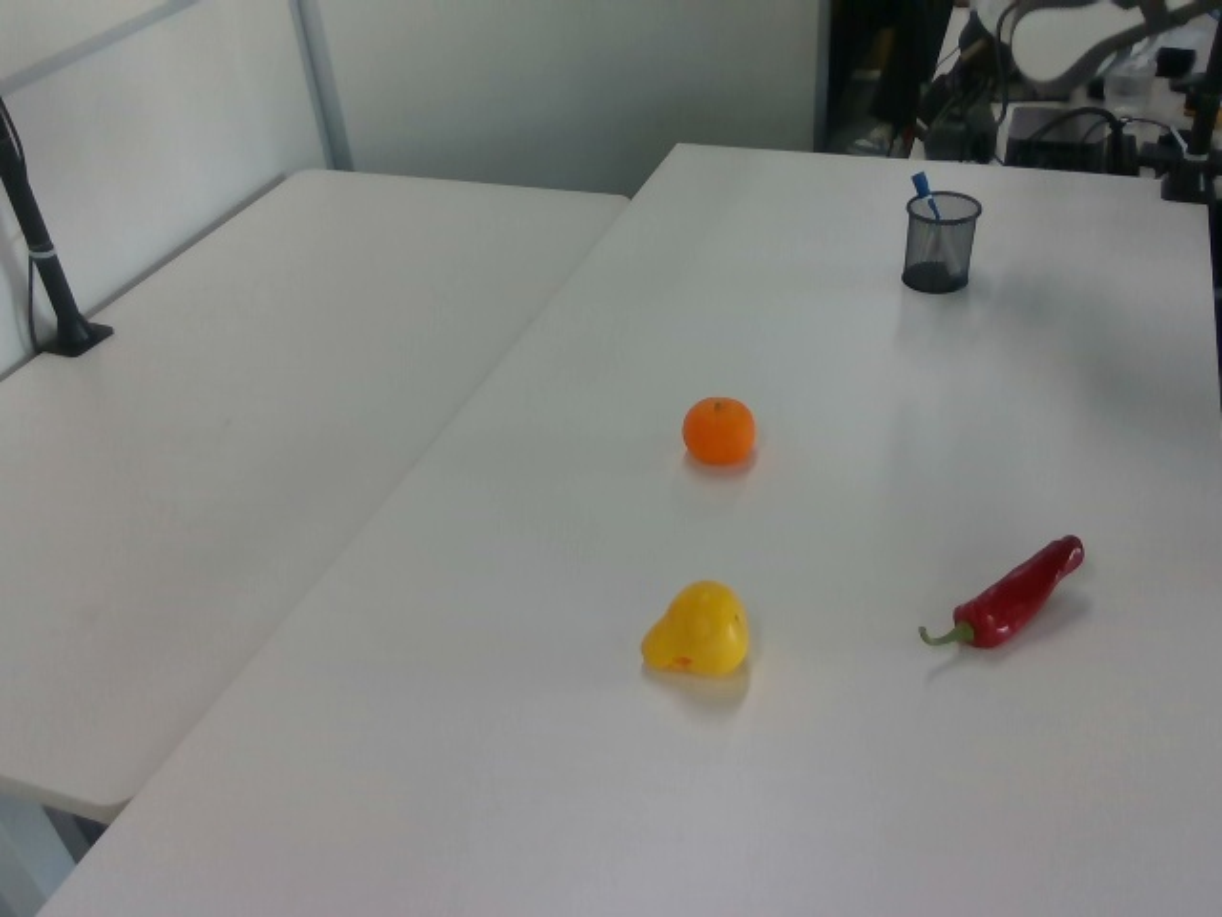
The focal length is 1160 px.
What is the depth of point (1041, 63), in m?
1.09
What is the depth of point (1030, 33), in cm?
109.1
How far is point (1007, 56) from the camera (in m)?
1.25
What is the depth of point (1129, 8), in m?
1.02
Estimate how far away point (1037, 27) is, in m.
1.08
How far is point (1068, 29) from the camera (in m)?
1.06
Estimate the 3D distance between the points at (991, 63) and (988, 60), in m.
0.006
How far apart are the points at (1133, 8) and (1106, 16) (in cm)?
2.5
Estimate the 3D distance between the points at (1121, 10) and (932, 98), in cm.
29.8
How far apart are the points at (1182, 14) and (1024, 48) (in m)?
0.15
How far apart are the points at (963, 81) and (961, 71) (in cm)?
1.2
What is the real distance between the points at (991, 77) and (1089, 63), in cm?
22.0
